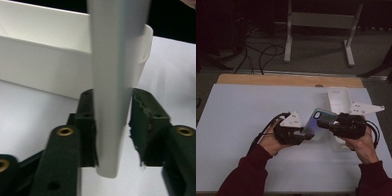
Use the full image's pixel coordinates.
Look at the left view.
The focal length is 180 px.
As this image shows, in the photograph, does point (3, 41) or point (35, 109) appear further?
point (35, 109)

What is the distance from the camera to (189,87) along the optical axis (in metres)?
0.310

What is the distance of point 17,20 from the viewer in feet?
0.980

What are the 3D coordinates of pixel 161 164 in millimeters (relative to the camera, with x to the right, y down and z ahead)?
(30, 32, 84)

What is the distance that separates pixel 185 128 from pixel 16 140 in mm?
211

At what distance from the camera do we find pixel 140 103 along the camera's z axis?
8.9 centimetres

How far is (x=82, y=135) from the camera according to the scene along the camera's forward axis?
8.1 centimetres

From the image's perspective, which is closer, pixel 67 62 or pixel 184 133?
pixel 184 133

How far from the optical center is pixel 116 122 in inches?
2.94

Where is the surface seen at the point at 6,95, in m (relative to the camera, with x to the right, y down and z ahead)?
(-0.142, -0.004, 0.275)

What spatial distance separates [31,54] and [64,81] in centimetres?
5.4

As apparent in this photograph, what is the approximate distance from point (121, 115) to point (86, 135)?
18mm

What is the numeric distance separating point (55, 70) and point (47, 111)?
0.208ft

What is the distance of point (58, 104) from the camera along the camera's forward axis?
26.9 centimetres

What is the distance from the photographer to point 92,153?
0.275 feet

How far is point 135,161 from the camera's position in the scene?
217 mm

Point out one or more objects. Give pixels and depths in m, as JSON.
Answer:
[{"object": "case", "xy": [113, 82], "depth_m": 0.064}]

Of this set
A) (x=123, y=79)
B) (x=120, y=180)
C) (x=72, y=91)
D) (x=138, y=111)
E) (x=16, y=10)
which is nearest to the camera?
(x=123, y=79)
